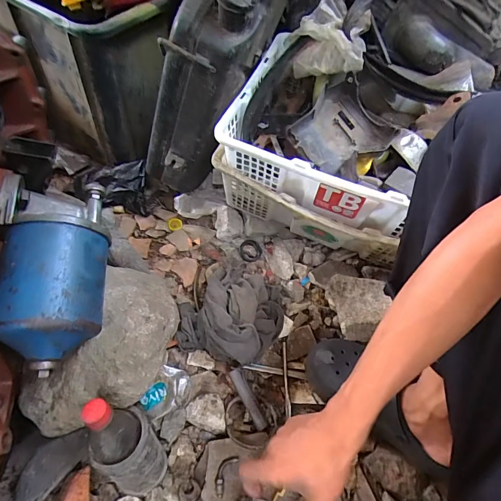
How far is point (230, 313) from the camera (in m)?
0.632
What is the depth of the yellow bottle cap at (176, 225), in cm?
84.6
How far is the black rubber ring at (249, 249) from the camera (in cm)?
80.3
